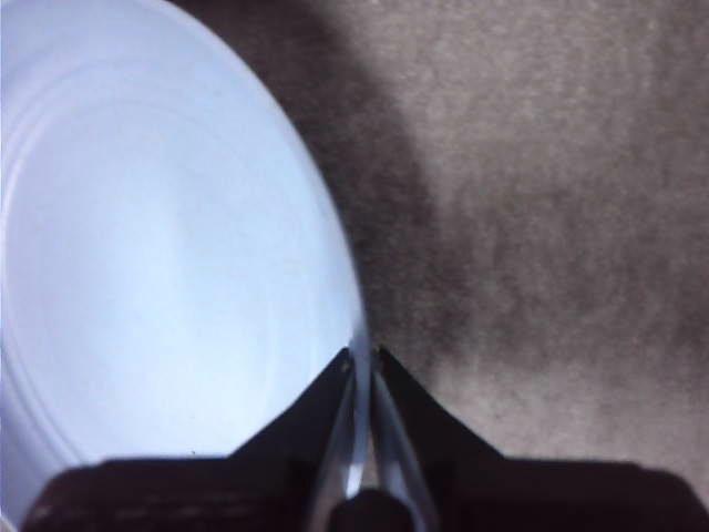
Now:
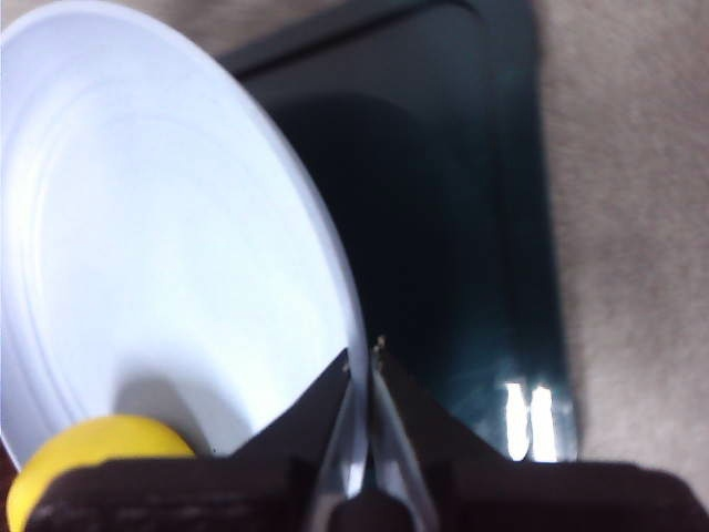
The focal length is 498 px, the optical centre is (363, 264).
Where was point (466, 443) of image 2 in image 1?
on the gripper
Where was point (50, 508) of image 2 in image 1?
on the gripper
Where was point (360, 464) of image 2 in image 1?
moved
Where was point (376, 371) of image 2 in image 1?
on the gripper
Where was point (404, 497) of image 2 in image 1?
on the gripper
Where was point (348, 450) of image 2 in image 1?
on the gripper
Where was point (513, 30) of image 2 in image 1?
out of view
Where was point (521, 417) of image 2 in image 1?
out of view
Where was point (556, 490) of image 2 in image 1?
on the gripper
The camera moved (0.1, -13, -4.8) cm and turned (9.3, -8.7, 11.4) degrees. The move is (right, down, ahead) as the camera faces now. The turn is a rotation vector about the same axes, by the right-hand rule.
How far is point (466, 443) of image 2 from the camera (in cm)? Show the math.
In image 1: it moves with the camera, so can't triangulate
Estimated depth ≈ 8.4 cm
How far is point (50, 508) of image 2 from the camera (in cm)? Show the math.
In image 1: it moves with the camera, so can't triangulate
Estimated depth ≈ 5.3 cm
